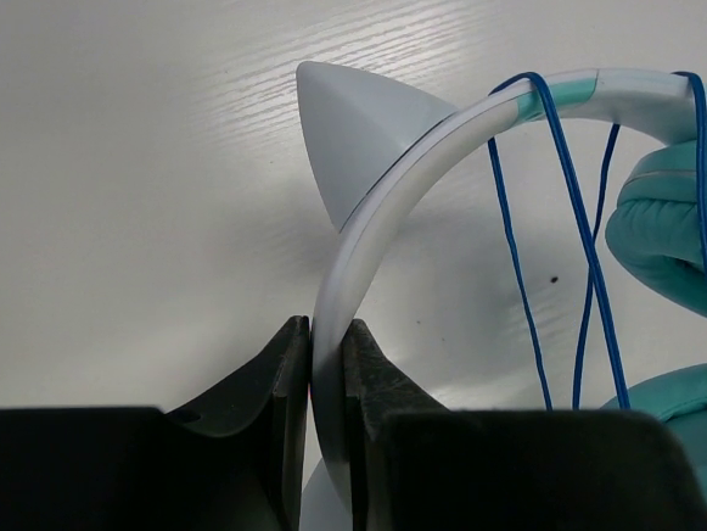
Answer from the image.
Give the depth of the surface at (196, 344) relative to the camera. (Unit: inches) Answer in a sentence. It's 9.1 in away.
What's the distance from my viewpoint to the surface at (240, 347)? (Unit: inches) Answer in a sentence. The camera is 9.2 in from the surface at (240, 347).
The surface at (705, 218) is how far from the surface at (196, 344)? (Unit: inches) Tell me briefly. About 8.1 in.
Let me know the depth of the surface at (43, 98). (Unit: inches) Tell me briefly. Around 8.2 in.
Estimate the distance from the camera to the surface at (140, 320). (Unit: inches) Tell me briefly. About 8.8 in.
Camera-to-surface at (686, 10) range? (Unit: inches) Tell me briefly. Looks like 10.4 in.
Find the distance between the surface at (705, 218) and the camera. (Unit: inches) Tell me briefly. Looks like 5.0 in.
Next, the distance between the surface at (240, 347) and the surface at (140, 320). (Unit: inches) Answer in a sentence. The distance is about 1.9 in.
